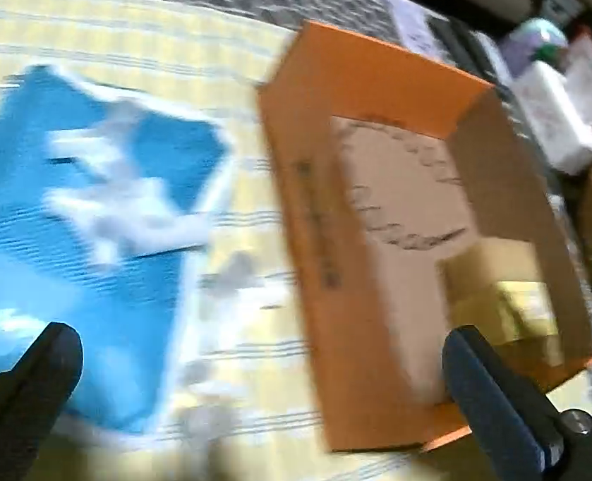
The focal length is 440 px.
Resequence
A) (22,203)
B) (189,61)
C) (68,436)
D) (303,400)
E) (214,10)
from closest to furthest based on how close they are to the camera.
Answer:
(68,436)
(22,203)
(303,400)
(189,61)
(214,10)

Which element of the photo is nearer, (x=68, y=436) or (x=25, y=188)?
(x=68, y=436)

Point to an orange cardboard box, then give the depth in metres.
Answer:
(339, 199), 0.249 metres

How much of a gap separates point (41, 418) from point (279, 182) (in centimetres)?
25.8

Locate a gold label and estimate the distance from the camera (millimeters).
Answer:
(504, 291), 319 millimeters

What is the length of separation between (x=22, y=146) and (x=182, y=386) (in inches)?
6.93

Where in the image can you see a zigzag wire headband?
[395,185]

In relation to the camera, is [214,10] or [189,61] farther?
[214,10]

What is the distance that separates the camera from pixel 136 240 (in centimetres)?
23.0

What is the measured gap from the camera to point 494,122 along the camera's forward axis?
0.41 meters

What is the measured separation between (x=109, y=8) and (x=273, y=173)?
0.720ft

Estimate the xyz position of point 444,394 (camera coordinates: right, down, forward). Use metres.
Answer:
(0.123, 0.127, 0.328)

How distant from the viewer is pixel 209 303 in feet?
0.87

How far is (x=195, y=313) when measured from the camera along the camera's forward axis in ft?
0.85

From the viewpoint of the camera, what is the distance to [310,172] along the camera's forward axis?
0.28m

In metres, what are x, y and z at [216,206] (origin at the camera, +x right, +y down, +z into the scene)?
(-0.050, -0.021, 0.270)

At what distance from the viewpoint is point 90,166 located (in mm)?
246

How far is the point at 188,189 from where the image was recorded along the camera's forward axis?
267 millimetres

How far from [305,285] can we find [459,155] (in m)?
0.27

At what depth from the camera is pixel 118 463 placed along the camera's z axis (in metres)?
0.20
